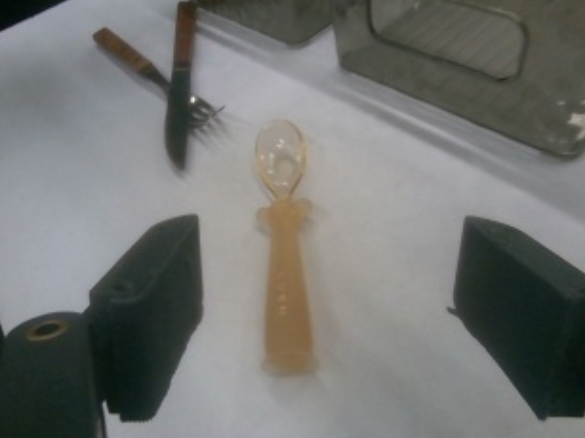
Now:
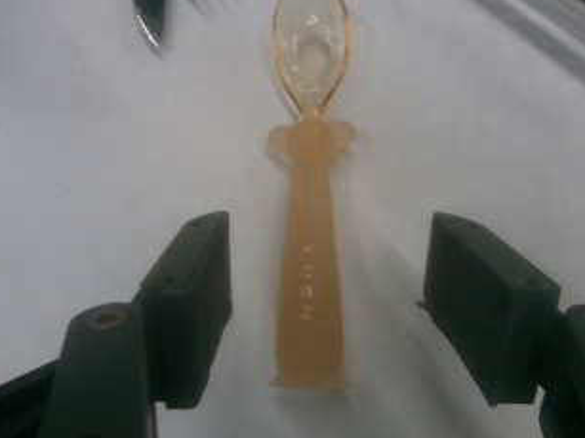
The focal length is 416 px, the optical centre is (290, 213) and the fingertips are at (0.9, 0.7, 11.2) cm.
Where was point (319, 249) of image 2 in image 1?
[290, 274]
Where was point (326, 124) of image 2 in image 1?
[293, 202]
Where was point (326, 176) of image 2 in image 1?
[295, 233]
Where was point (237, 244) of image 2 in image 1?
[236, 288]
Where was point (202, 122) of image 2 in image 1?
[211, 214]
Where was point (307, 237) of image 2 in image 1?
[282, 268]
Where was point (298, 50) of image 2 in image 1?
[274, 162]
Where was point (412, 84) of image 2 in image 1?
[351, 174]
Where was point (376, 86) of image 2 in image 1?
[326, 178]
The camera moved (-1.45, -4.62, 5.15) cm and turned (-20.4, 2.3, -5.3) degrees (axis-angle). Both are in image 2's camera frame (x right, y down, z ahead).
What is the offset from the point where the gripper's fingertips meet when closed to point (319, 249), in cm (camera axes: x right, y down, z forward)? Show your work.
Match in image 1: (290, 274)
Lens distortion: small
With the camera's turn undone = (290, 274) rotated by (20.4, -2.3, 5.3) degrees = (274, 123)
Shift in y = 123 − 249 = -126 px
Pixels from centre = 123 − 213 = -90 px
Depth = (focal length × move down − pixels from centre × move ahead) / shift = (416 × (-4.62) − (-90) × 5.15) / (-126) = (-1921.92 − (-463.5)) / (-126) = -1458.42 / (-126) = 11.6 cm
Right of the camera = (x − centre x) × depth / focal length = (319 − 290) × 11.6 / 416 = 0.8 cm
Down from the camera = (y − centre y) × depth / focal length = (249 − 213) × 11.6 / 416 = 1.0 cm
Offset = (right, down, depth) − fingertips = (0.8, 1.0, 11.6) − (0.9, 0.7, 11.2) = (-0.1, 0.3, 0.4) cm
Is that point where the fingertips would close? yes
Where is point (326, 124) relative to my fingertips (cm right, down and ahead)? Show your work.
Match in image 1: (293, 202)
Lens distortion: small
With the camera's turn undone = (293, 202) rotated by (20.4, -2.3, 5.3) degrees = (284, 45)
Shift in y = 45 − 124 = -79 px
Pixels from centre = 45 − 213 = -168 px
Depth = (focal length × move down − pixels from centre × move ahead) / shift = (416 × (-4.62) − (-168) × 5.15) / (-79) = (-1921.92 − (-865.2)) / (-79) = -1056.72 / (-79) = 13.4 cm
Right of the camera = (x − centre x) × depth / focal length = (326 − 290) × 13.4 / 416 = 1.2 cm
Down from the camera = (y − centre y) × depth / focal length = (124 − 213) × 13.4 / 416 = -2.9 cm
Offset = (right, down, depth) − fingertips = (1.2, -2.9, 13.4) − (0.9, 0.7, 11.2) = (0.3, -3.6, 2.2) cm
Is that point where the fingertips would close? no
